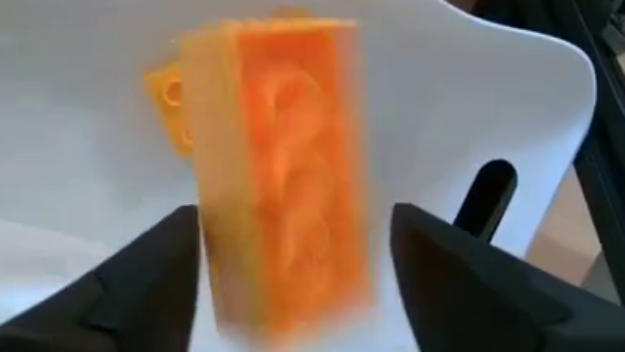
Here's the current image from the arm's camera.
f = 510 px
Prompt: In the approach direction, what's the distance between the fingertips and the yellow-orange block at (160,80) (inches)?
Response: 3.4 inches

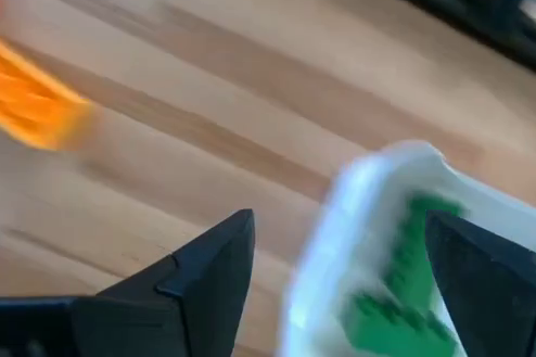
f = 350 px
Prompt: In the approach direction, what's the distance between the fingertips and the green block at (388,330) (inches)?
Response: 2.6 inches

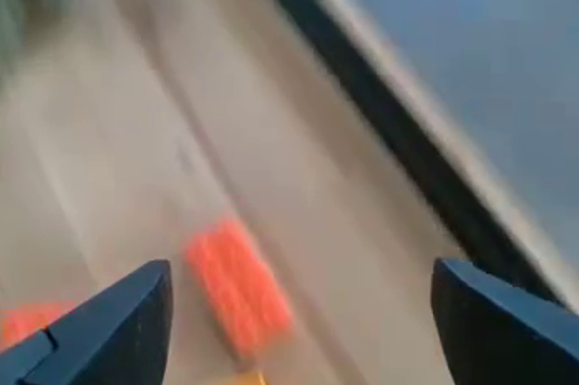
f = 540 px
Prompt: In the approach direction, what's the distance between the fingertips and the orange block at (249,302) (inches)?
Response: 5.4 inches

